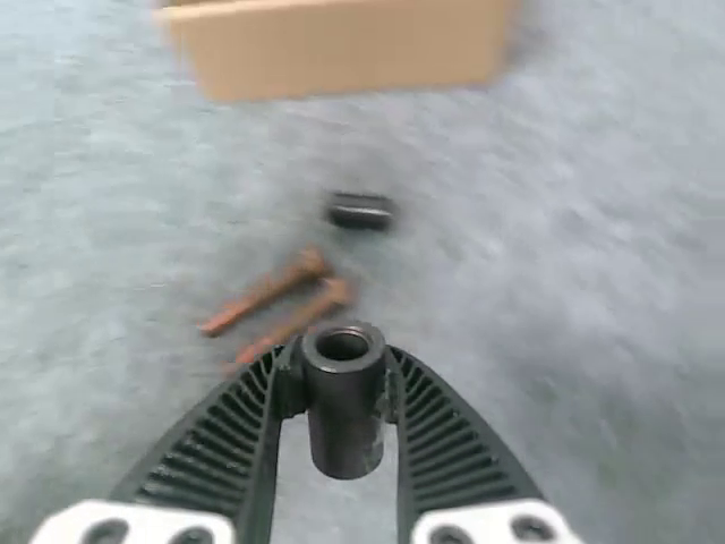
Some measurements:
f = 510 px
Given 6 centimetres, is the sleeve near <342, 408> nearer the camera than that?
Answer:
no
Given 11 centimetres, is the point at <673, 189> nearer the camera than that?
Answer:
no
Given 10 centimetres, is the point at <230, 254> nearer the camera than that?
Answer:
no
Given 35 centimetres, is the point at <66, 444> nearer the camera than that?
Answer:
yes
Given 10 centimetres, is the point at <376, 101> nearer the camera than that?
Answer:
no
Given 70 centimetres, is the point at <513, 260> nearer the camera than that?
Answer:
yes
